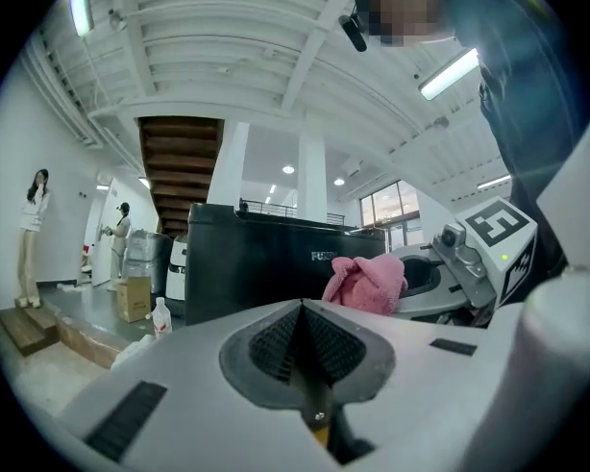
In this picture, how far from the camera is point (318,248)?
0.25 meters
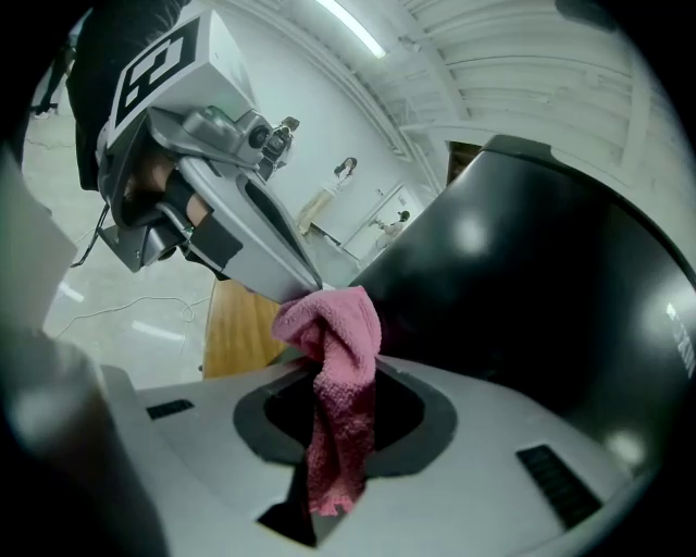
In this picture, how far from the camera is point (367,233)?
3.88 meters
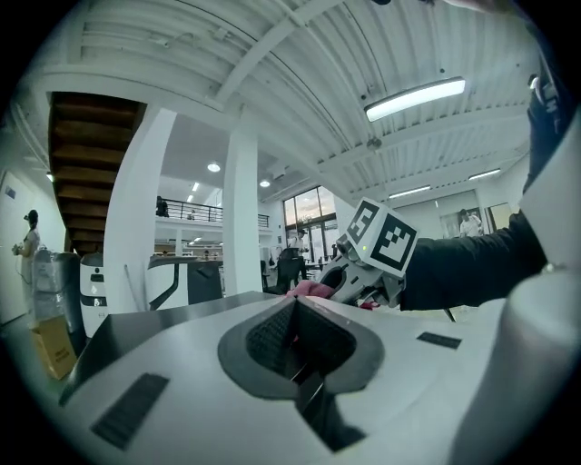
In this picture, how far from the camera is point (174,302)?
0.87 meters
